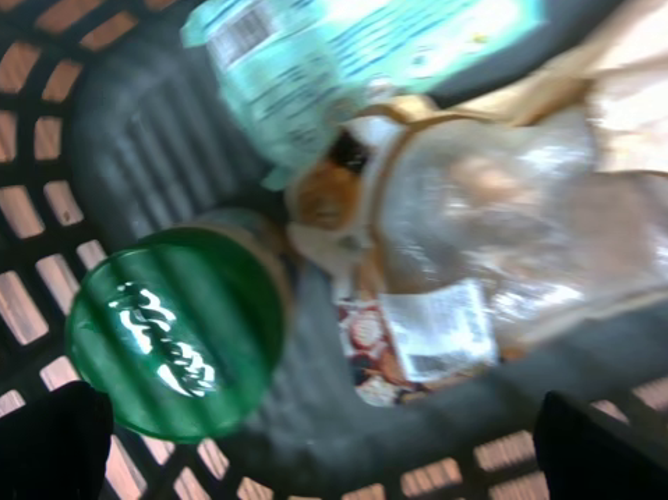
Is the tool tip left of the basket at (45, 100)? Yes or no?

No.

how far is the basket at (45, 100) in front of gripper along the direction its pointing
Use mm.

About 117 millimetres.

